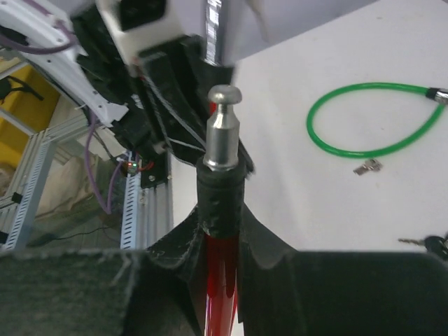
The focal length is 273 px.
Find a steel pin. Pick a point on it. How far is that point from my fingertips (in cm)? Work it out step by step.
Where the fingertips would meet: at (222, 202), depth ≈ 14.9 cm
Steel pin: at (224, 126), depth ≈ 8.2 cm
Ahead = object depth − fingertip depth = 8.2 − 14.9 = -6.7 cm
Right of the fingertips ≈ 0.1 cm
Down from the fingertips ≈ -3.1 cm
Distance = √(ahead² + right² + down²) = √((-6.7)² + 0.1² + (-3.1)²) = 7.4 cm
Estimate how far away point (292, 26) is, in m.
0.790
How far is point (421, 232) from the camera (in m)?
0.382
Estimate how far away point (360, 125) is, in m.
0.513
